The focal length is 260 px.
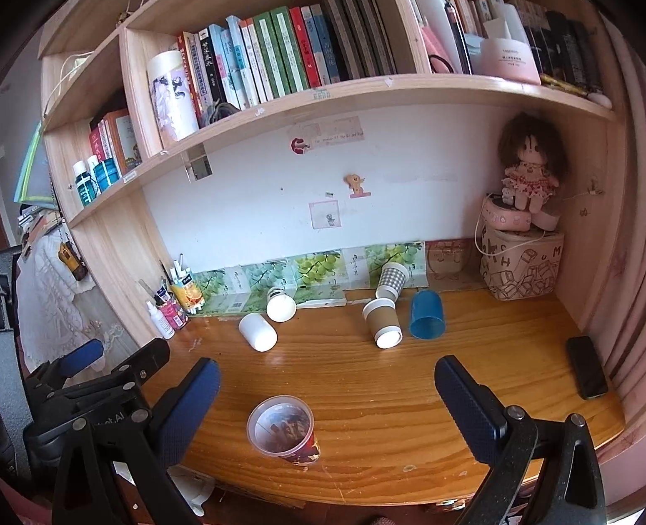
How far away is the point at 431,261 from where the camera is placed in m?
0.640

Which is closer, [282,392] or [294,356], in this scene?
[282,392]

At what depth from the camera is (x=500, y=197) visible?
0.494m

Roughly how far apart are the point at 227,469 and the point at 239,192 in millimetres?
623

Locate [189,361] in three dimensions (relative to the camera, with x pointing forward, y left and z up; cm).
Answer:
(56.5, 35.0, -24.8)

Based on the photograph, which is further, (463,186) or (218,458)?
(463,186)

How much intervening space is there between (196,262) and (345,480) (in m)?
0.740

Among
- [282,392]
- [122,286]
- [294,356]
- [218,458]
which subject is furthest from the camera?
[122,286]

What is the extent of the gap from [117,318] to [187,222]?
0.357 meters

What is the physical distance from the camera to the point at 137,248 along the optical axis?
63.4 centimetres

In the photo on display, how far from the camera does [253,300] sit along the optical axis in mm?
747

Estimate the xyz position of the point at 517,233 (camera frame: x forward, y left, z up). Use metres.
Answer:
(0.445, -0.425, 0.074)

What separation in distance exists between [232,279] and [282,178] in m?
0.365

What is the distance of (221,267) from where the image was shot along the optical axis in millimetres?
765

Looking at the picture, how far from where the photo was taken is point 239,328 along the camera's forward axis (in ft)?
1.908

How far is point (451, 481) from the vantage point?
22.4cm

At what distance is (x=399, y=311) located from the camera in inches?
22.35

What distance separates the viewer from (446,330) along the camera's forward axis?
1.572 feet

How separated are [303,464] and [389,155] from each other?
2.030ft

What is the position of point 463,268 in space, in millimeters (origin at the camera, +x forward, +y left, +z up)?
(632, -384, -9)

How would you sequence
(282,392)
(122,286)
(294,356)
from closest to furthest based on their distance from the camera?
(282,392) < (294,356) < (122,286)

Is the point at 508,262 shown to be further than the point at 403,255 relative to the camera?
No

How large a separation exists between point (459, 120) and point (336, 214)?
0.378 metres
